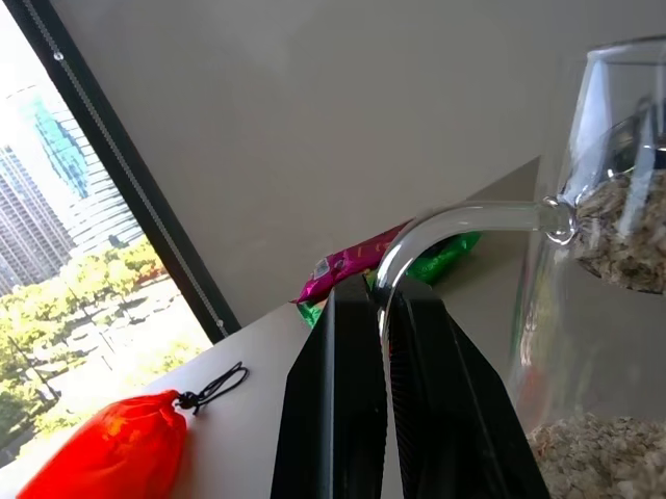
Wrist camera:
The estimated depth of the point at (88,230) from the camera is 1.044 m.
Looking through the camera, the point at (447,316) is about 0.077 m away.
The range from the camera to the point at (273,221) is 0.777 m.
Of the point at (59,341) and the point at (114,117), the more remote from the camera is the point at (59,341).
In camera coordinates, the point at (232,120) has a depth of 0.770 m.
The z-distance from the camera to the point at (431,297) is 0.081 m.
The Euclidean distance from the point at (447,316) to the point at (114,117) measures 0.990 m.
